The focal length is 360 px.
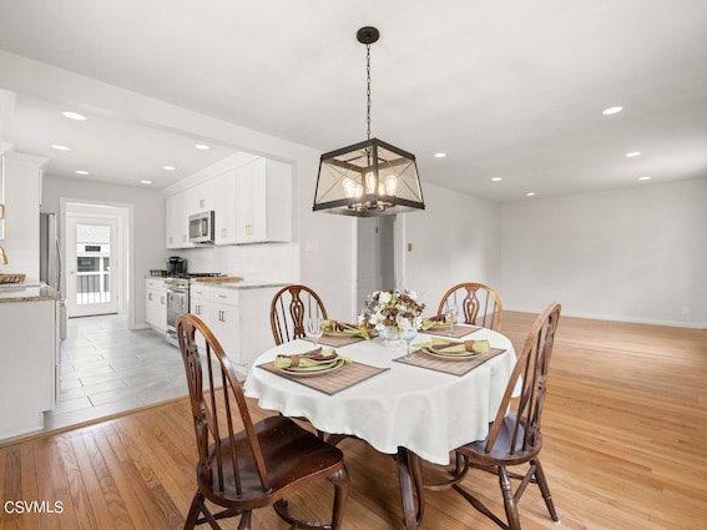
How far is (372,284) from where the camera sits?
5719 mm

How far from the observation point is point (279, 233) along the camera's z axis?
4.00 metres

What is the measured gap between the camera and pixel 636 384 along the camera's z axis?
3.34 metres

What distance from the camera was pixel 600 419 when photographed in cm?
263

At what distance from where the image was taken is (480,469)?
2.00 metres

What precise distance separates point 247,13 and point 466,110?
1938 millimetres

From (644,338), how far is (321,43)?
5.81m

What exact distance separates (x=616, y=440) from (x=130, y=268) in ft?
22.0

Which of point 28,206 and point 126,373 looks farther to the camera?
point 28,206

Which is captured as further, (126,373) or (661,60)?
(126,373)

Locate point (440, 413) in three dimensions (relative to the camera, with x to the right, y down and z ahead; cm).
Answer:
(32, 54, 131)

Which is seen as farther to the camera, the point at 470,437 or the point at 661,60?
the point at 661,60

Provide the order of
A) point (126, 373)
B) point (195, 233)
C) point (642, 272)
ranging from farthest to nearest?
point (642, 272) > point (195, 233) > point (126, 373)

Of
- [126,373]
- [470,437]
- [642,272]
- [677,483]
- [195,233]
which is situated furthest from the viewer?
[642,272]

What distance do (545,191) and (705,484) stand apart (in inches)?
221

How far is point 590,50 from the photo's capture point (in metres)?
2.20

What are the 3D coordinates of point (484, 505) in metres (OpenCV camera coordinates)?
(0.62, 1.14, 1.71)

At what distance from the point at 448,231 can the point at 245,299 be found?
403cm

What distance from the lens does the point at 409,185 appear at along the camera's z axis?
6.68 feet

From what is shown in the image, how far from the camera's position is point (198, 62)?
91.9 inches

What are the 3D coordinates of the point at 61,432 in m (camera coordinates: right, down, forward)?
(-1.95, 1.12, 2.41)

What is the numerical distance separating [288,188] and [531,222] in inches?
226

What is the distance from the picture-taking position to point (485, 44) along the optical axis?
6.98 feet
